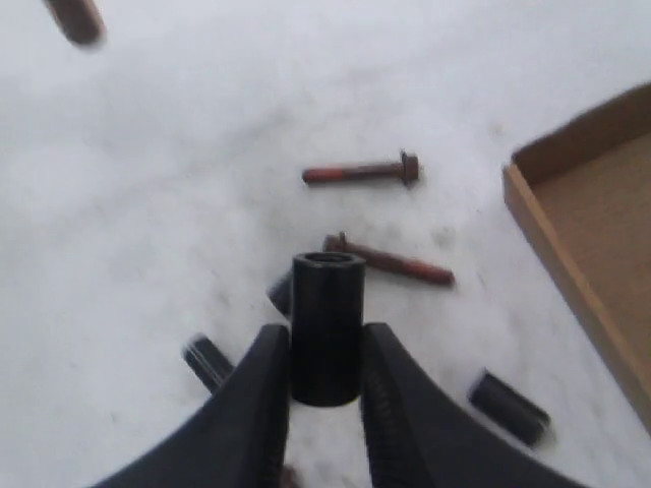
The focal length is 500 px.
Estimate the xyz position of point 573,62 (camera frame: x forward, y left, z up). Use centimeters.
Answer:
(29.6, -14.6, 9.3)

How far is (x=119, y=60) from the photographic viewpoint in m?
0.36

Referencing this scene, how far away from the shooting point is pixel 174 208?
1.026 feet

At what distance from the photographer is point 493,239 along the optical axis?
272mm

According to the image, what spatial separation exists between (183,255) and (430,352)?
0.507 feet

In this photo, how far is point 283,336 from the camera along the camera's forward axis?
0.350 ft

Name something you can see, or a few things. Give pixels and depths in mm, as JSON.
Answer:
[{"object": "black sleeve", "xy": [329, 326], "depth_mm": 112}]

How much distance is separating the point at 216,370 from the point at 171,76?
0.20 metres

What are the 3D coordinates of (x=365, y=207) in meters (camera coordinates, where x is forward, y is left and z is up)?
(0.291, -0.023, 0.007)

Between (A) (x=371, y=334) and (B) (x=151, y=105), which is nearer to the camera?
(A) (x=371, y=334)

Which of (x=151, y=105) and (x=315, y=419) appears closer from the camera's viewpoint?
(x=315, y=419)

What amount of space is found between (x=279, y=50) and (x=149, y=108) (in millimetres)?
97

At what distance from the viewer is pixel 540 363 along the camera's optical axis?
24.9 centimetres

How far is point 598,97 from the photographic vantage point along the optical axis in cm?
28.7

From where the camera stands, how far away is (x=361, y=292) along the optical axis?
0.12 m

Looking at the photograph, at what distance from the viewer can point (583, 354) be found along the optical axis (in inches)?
9.70

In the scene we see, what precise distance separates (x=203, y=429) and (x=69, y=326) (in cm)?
26.7

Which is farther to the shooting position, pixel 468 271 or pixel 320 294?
pixel 468 271
